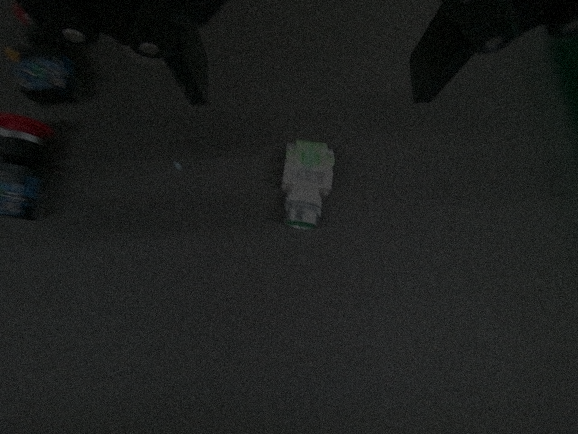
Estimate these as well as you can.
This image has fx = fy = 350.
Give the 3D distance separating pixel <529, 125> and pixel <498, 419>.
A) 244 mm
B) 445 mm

A

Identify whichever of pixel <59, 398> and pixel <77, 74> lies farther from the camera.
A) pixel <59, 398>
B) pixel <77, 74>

B

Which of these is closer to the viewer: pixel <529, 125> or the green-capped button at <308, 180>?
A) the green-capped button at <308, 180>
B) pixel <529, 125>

A

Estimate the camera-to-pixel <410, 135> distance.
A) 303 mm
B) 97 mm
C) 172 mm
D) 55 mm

A

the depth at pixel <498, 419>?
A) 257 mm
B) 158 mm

A

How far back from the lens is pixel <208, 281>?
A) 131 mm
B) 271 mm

B

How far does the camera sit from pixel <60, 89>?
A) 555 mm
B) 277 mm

B

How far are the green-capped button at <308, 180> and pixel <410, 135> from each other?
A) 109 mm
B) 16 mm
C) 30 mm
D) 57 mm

A

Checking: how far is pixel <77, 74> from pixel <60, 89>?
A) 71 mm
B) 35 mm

B

